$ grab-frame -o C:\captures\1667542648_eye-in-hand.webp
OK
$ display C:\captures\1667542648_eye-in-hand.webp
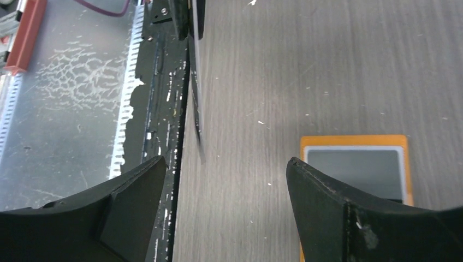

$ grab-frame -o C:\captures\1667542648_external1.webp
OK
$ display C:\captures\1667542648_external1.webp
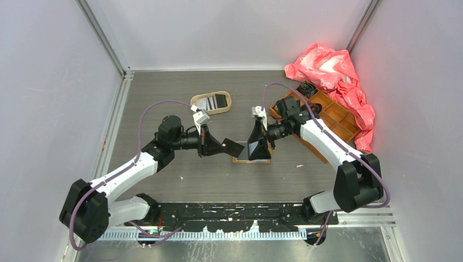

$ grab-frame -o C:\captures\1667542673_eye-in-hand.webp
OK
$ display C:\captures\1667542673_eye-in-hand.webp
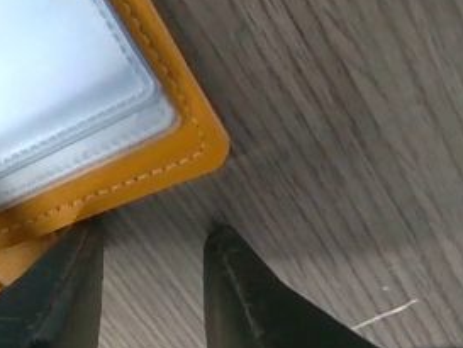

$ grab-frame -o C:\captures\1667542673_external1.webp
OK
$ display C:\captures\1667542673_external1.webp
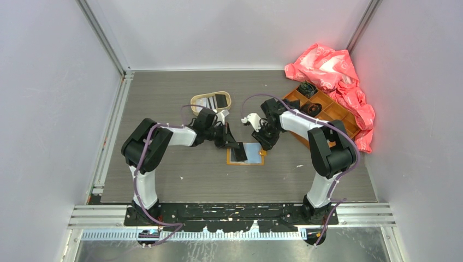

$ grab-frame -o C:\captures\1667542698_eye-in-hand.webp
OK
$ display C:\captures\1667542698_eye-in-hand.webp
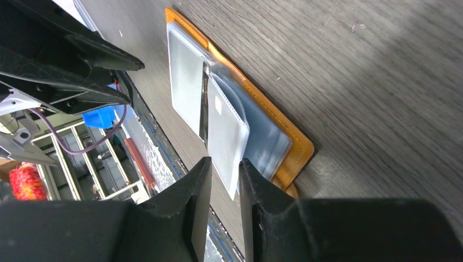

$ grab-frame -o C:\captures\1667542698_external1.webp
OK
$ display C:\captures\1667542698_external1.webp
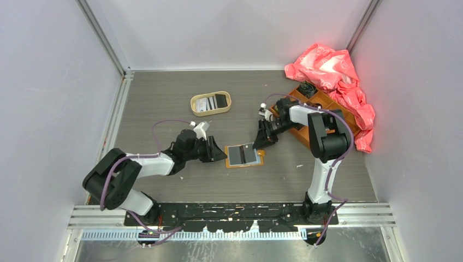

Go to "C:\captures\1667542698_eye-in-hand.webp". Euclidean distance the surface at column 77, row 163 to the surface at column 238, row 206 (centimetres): 434.7
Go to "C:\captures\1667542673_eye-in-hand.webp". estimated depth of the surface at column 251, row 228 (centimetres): 14.8
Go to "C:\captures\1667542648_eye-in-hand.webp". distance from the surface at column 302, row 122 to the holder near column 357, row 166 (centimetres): 7.8
